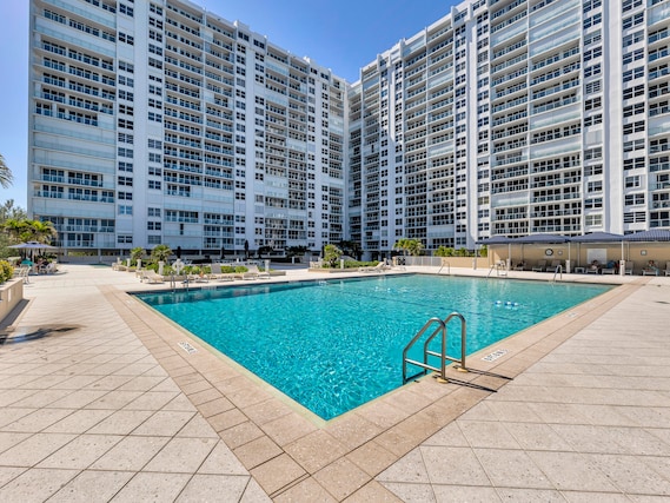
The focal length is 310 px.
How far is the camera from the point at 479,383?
4.42 meters

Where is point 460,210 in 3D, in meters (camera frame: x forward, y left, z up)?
(48.78, -20.08, 6.59)

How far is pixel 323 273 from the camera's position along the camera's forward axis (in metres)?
25.8

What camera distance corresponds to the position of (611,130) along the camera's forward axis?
34516mm

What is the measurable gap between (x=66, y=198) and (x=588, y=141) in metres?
66.2

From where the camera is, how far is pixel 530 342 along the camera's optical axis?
6.32m

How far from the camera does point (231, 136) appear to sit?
182 feet

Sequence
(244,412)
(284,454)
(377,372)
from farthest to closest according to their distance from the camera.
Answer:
1. (377,372)
2. (244,412)
3. (284,454)

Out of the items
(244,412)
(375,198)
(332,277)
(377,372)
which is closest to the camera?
(244,412)

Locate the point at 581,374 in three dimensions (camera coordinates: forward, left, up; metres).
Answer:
(4.74, -3.83, -1.90)

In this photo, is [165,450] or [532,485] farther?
[165,450]

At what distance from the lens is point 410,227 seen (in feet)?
189

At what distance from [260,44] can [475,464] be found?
71593 mm

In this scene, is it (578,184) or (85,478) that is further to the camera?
(578,184)

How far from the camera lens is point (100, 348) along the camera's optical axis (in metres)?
6.23

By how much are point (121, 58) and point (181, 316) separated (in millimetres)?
52075

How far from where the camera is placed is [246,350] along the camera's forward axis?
7717 mm

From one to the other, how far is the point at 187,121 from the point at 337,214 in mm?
35143

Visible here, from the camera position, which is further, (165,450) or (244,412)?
(244,412)

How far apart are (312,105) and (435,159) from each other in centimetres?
3014

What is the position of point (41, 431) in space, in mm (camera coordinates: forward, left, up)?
(3294, 3084, -1895)

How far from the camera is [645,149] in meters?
32.4

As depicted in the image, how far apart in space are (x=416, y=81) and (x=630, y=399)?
63.9m
